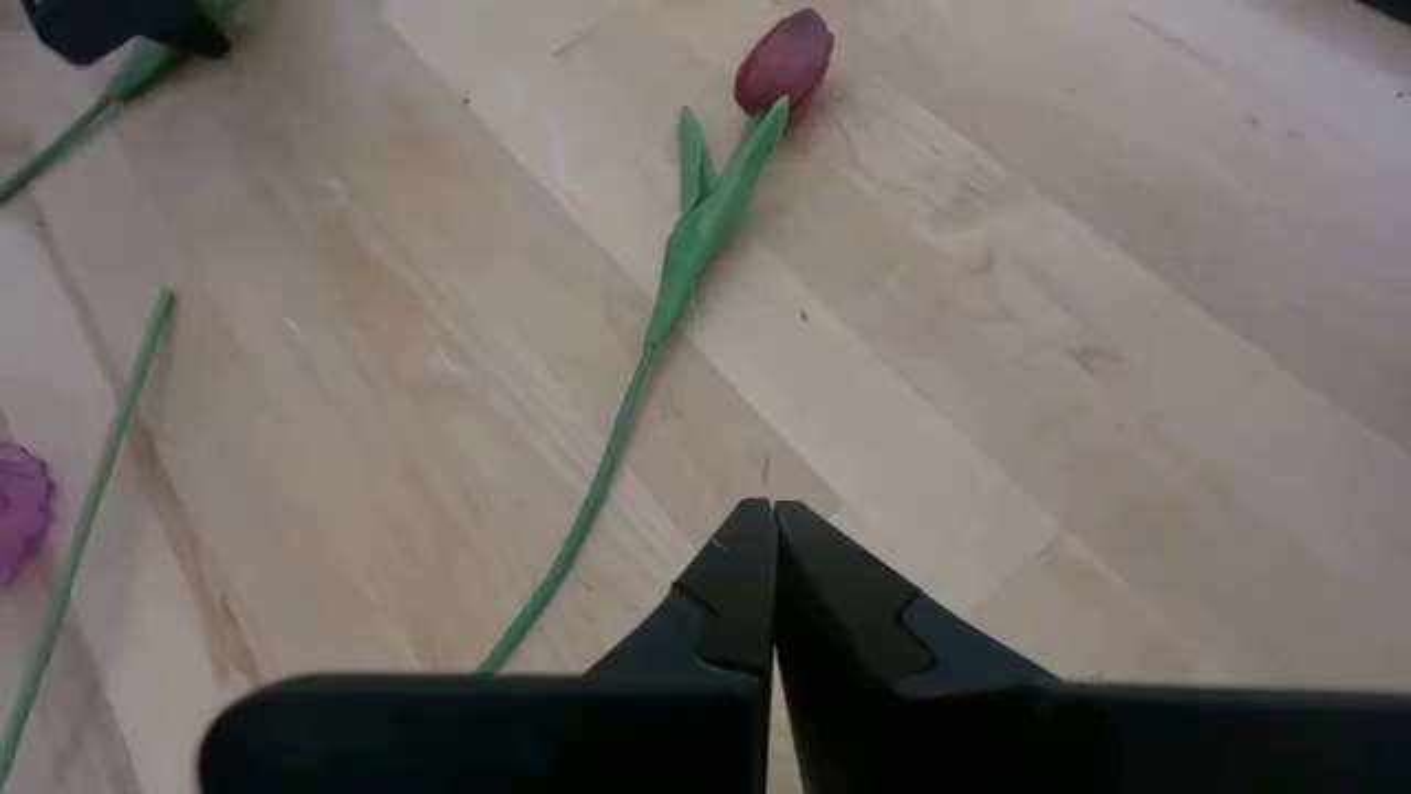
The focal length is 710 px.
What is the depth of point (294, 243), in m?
0.310
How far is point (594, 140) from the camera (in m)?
0.311
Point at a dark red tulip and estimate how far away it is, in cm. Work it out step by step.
Position in the image: (781, 62)
Opposite edges: (757, 44), (817, 89)
Size in pixels = sqrt((817 - 757)**2 + (89 - 44)**2) = 75 px
Physical size ~ 3.0 cm
Depth = focal length * physical size / size in pixels = 710 * 3.0 / 75 = 28.4 cm
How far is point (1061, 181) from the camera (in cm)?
27.3
